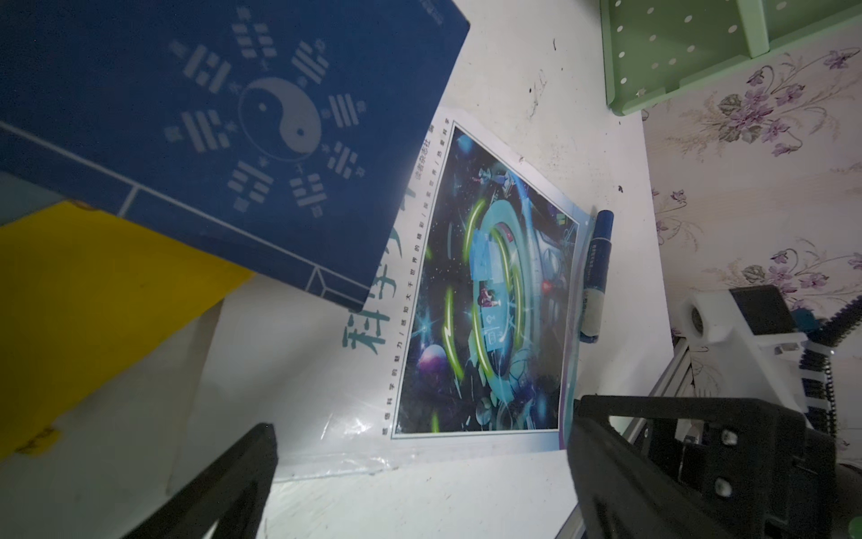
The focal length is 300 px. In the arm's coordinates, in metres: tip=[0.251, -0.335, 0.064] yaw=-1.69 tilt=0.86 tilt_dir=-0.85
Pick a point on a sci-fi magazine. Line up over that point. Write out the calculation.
Sci-fi magazine: at (490, 289)
Where the gripper would land: (346, 399)
Offset right in the picture ≈ 0.099 m
Offset up in the picture ≈ 0.051 m
Picture right, in the arm's axes = (cos(yaw), sin(yaw)) = (cos(-1.69), sin(-1.69)) = (-0.119, -0.993)
Picture up, in the arm's axes = (-sin(yaw), cos(yaw)) = (0.993, -0.119)
Move = offset right × picture right + offset up × picture up = 0.099 × (-0.119, -0.993) + 0.051 × (0.993, -0.119) = (0.039, -0.104) m
Target = tip + move = (0.251, -0.335) + (0.039, -0.104) = (0.290, -0.439) m
Distance to move = √(0.039² + (-0.104)²) = 0.111 m
Lined up to begin with (within 0.02 m)? 0.111 ≥ 0.02, so no
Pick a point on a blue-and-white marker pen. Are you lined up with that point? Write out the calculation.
Blue-and-white marker pen: at (595, 275)
Where the gripper would land: (346, 399)
Offset right in the picture ≈ 0.237 m
Offset up in the picture ≈ 0.067 m
Picture right, in the arm's axes = (cos(yaw), sin(yaw)) = (cos(-1.69), sin(-1.69)) = (-0.119, -0.993)
Picture up, in the arm's axes = (-sin(yaw), cos(yaw)) = (0.993, -0.119)
Move = offset right × picture right + offset up × picture up = 0.237 × (-0.119, -0.993) + 0.067 × (0.993, -0.119) = (0.038, -0.243) m
Target = tip + move = (0.251, -0.335) + (0.038, -0.243) = (0.289, -0.578) m
Distance to move = √(0.038² + (-0.243)²) = 0.246 m
Lined up (within 0.02 m)? 0.246 ≥ 0.02, so no
